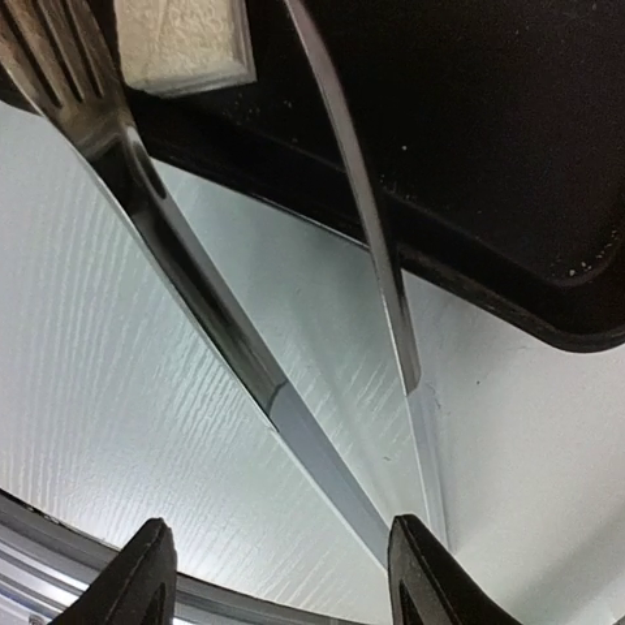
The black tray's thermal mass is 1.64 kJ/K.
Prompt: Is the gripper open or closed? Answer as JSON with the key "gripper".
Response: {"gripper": "open"}

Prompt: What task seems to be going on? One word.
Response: Clearing

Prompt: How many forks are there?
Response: There is one fork.

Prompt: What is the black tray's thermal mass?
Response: The black tray's thermal mass is 1.64 kJ/K.

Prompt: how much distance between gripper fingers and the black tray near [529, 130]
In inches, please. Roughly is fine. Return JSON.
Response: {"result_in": 5}

